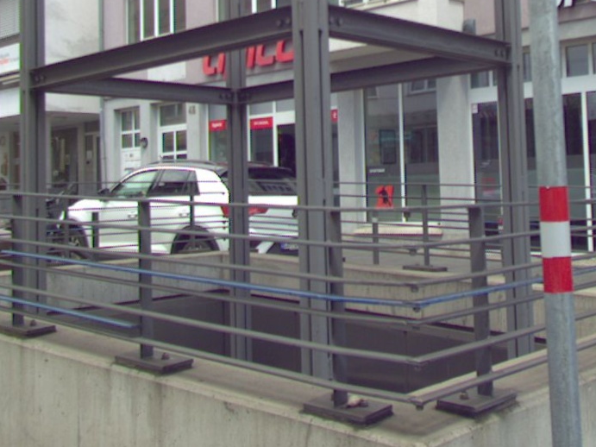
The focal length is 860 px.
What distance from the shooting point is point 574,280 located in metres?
11.1

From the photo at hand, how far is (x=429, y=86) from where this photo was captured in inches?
680

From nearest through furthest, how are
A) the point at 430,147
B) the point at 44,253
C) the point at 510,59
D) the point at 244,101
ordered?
1. the point at 510,59
2. the point at 244,101
3. the point at 44,253
4. the point at 430,147

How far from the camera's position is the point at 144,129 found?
1985cm

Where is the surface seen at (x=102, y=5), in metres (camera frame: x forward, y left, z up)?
(20.83, 4.78, 5.18)

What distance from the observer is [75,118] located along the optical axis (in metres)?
25.1

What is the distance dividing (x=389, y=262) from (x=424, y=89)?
5.16 metres

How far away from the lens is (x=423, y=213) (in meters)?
15.0

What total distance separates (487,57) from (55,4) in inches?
799

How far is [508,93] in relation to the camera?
482cm

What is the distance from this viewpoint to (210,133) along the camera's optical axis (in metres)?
18.7

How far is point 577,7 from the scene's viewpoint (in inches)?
484

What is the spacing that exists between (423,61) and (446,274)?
694 cm

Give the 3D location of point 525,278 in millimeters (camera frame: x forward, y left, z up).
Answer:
(11419, -3022, -695)

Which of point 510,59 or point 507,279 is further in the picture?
point 507,279

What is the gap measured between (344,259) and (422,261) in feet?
12.4

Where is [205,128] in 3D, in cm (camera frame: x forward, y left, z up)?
(1860, 199, 202)

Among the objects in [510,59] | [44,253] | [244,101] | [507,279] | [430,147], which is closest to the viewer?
[510,59]

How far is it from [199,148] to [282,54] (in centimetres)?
316

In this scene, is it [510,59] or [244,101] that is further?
[244,101]

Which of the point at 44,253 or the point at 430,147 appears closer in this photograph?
the point at 44,253

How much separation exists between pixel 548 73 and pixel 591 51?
1130 centimetres

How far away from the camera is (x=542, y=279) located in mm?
11316
